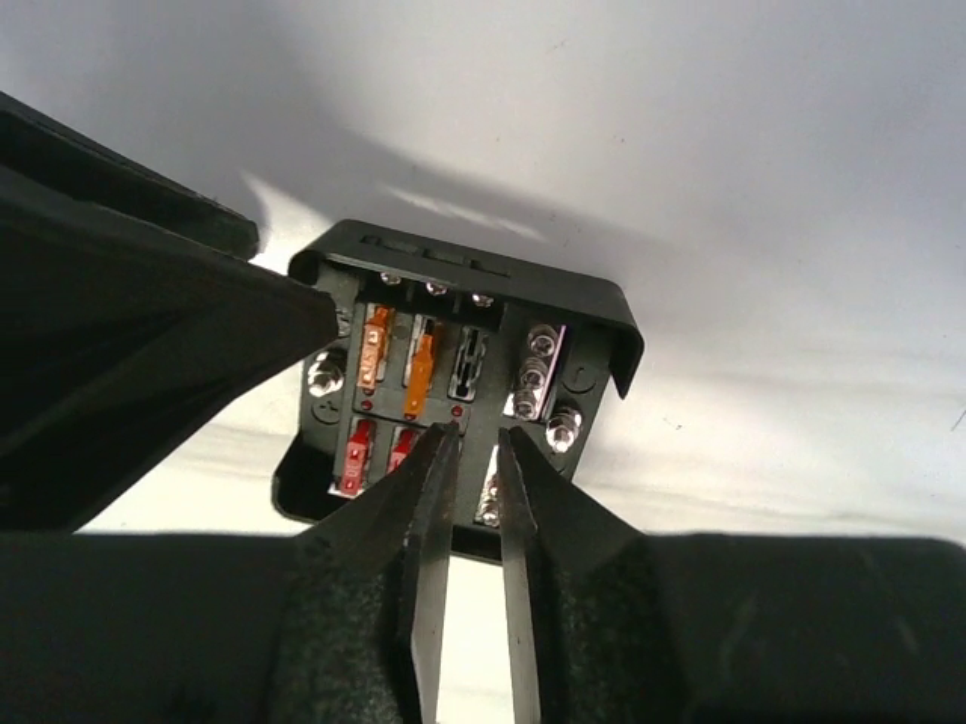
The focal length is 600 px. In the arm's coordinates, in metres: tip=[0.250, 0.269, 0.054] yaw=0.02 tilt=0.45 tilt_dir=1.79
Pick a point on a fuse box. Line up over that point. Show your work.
Fuse box: pixel (477, 340)
Going straight down, the gripper lands at: (472, 406)
Offset right in the picture ≈ 0.001 m
Offset up in the picture ≈ 0.020 m
Picture right, in the arm's axes = (cos(yaw), sin(yaw)) = (cos(0.02), sin(0.02)) = (1.000, 0.020)
Picture up, in the arm's axes = (-sin(yaw), cos(yaw)) = (-0.020, 1.000)
Move = offset right × picture right + offset up × picture up = 0.001 × (1.000, 0.020) + 0.020 × (-0.020, 1.000) = (0.001, 0.020) m
Target = tip + move = (0.250, 0.269) + (0.001, 0.020) = (0.251, 0.289) m
Distance to move = √(0.001² + 0.020²) = 0.02002 m
Lined up already (within 0.02 m)? 0.02002 ≥ 0.02, so no
